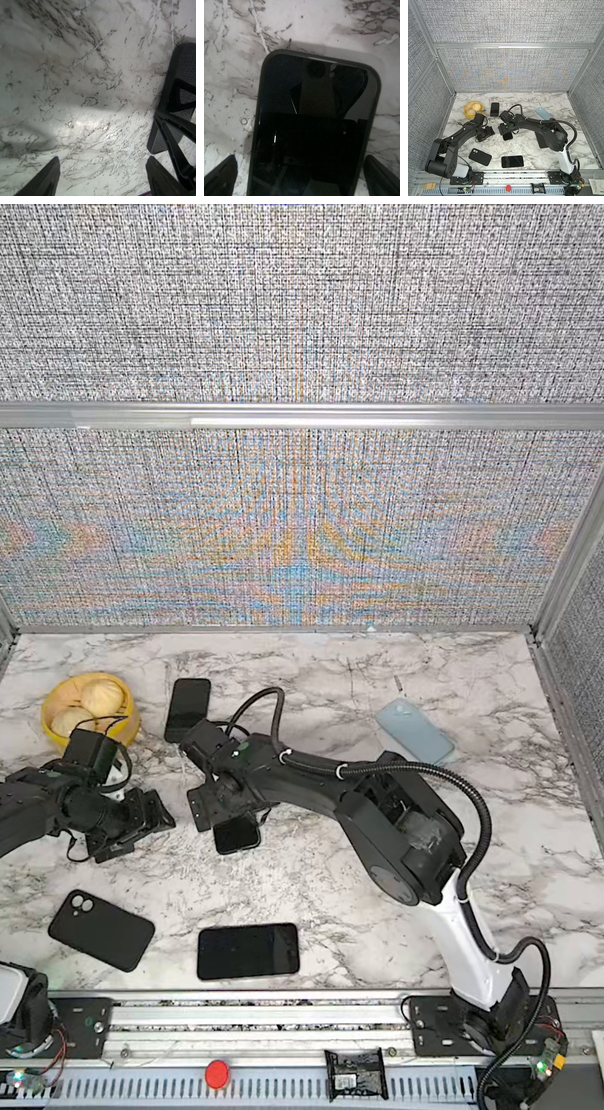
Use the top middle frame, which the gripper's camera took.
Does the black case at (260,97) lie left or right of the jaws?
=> To reach the black case at (260,97), the hand has to go left.
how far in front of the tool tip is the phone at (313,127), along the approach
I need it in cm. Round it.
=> The approach depth from the fingertips to the phone at (313,127) is about 1 centimetre.
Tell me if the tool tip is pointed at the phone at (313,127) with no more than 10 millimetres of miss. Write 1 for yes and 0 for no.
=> 0
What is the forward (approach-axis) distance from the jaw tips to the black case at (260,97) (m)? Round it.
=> Ignoring sideways offset, the black case at (260,97) is ahead of the fingertips along the tool axis by 0.02 metres.
